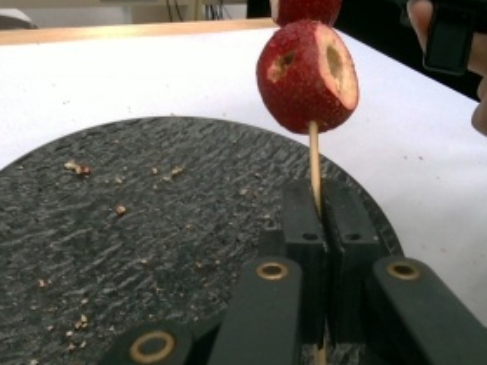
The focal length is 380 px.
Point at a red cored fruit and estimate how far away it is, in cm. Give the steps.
Pixel: (305, 72)
Edge pixels: (288, 24), (324, 132)
Size in the image = √((324 − 288)² + (132 − 24)²) = 114 px
True size ≈ 2.8 cm
Distance = focal length × true size / size in the image = 380 × 2.8 / 114 = 9.3 cm
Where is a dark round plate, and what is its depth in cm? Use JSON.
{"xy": [54, 270], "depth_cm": 16.2}
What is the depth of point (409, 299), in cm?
6.3
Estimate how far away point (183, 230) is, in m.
0.199
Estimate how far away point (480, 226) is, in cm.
26.2
